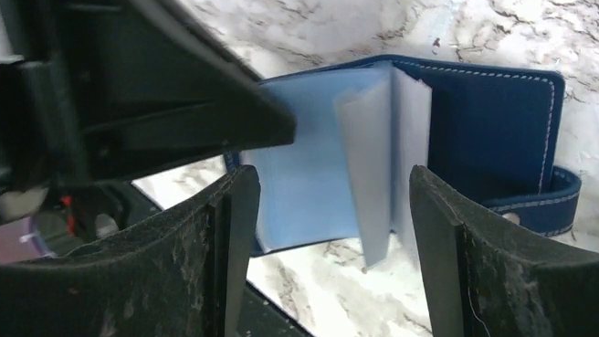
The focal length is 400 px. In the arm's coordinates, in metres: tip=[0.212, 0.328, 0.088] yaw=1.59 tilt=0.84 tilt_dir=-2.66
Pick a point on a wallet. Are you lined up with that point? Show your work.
Wallet: at (396, 112)
Going straight down, the gripper lands at: (367, 157)
Error right in the image ≈ 0.009 m
Error up in the image ≈ 0.019 m
Image right, in the arm's axes = (cos(yaw), sin(yaw)) = (cos(1.59), sin(1.59)) = (-0.019, 1.000)
Image up, in the arm's axes = (-sin(yaw), cos(yaw)) = (-1.000, -0.019)
Move = error right * image right + error up * image up = 0.009 * (-0.019, 1.000) + 0.019 * (-1.000, -0.019) = (-0.019, 0.009) m
Target = tip + move = (0.212, 0.328) + (-0.019, 0.009) = (0.193, 0.337) m
Distance to move = sqrt((-0.019)^2 + 0.009^2) = 0.021 m
Lined up (within 0.02 m)? 0.021 >= 0.02, so no
